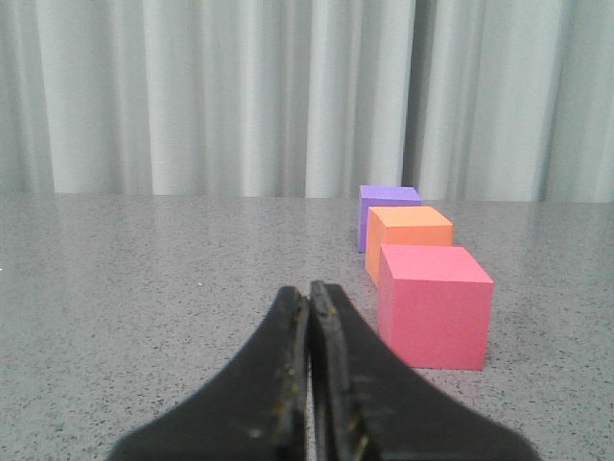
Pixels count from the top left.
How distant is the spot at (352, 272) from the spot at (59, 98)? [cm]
49.4 cm

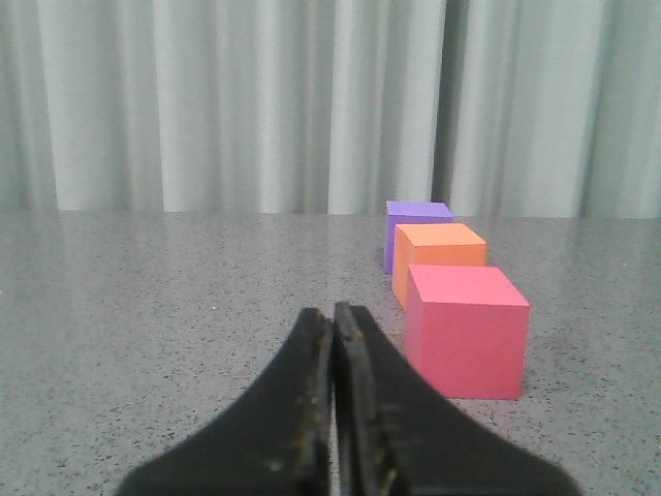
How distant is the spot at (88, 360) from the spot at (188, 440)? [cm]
30.9 cm

